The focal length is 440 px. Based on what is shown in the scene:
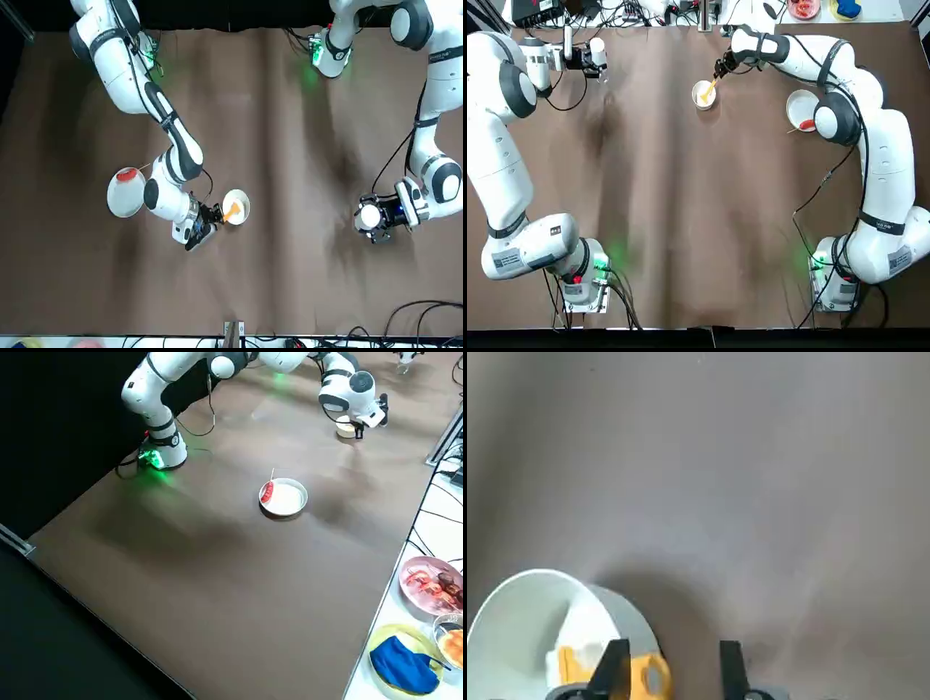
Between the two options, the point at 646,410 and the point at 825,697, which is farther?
the point at 646,410

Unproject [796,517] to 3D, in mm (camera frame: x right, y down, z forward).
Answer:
(47, -4, 208)

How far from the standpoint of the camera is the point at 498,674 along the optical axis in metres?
0.249

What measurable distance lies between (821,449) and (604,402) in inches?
5.68

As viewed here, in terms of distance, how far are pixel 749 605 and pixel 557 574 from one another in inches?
3.68

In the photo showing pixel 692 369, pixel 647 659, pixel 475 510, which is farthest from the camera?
pixel 475 510

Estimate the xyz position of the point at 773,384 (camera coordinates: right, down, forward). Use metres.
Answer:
(0.039, -0.073, 0.221)

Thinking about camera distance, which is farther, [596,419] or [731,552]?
[596,419]

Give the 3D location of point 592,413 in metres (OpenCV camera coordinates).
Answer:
(-0.069, -0.073, 0.279)

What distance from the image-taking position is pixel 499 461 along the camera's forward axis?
12.50 inches

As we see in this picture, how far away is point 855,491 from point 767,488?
43mm

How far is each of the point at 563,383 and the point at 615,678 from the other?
0.764ft

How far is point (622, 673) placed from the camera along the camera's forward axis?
5.36 inches

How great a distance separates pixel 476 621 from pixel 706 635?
0.404ft

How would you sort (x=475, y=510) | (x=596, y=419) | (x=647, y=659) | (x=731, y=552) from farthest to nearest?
(x=475, y=510)
(x=596, y=419)
(x=731, y=552)
(x=647, y=659)

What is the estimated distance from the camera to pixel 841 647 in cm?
19.3

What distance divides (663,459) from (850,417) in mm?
104

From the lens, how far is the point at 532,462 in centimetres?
30.1

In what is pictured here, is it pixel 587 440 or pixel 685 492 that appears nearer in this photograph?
pixel 685 492

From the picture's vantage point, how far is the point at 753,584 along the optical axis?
21.5 cm

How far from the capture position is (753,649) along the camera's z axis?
0.211 metres

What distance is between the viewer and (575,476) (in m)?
0.280

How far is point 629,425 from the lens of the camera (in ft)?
0.862
